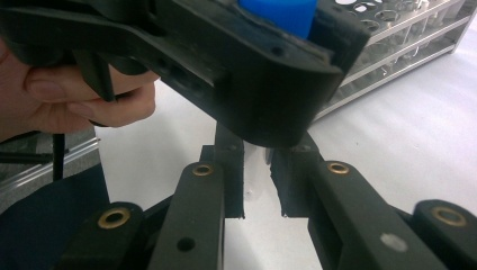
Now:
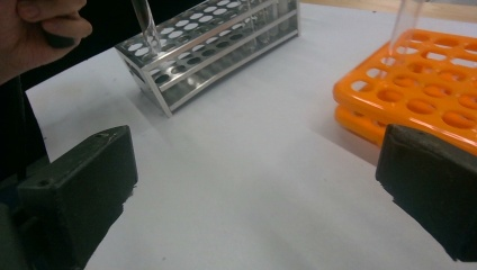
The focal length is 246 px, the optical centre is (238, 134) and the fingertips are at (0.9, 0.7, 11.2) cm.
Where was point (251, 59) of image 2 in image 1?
[387, 83]
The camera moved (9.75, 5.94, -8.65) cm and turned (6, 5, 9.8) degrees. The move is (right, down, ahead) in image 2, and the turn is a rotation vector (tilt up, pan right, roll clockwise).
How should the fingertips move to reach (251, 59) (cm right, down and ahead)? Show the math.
Same point in image 1: (387, 83)
Lens distortion: small
Corrected for the turn = (387, 83) rotated by (-6, -5, -9.8) degrees = (349, 90)
Parallax in x = 349 - 251 = 98 px
Pixels from centre = 349 - 238 = 111 px
Depth = (focal length * move right - pixels from centre * move ahead) / parallax = (246 * 9.75 - 111 * (-8.65)) / 98 = (2398.5 - (-960.15)) / 98 = 3358.65 / 98 = 34.3 cm
Right of the camera ~ 1.9 cm
Down from the camera ~ -10.6 cm
From the fingertips = (right, down, depth) - fingertips = (1.9, -10.6, 34.3) - (0.9, 0.7, 11.2) = (1.0, -11.3, 23.1) cm
Is that point where the fingertips would close? no
